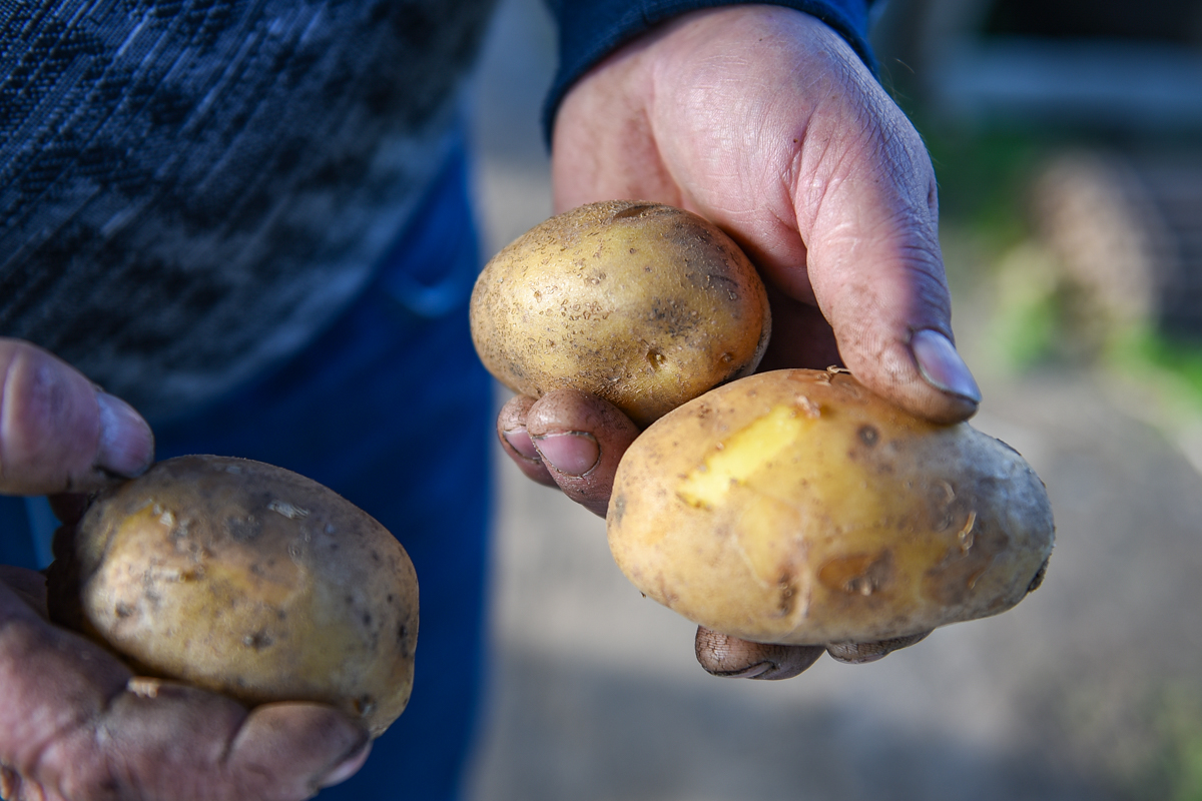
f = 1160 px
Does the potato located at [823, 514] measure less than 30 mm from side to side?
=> Nope.
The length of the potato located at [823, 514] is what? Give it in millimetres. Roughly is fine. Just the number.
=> 100
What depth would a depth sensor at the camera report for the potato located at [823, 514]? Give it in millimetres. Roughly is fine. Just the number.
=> 256
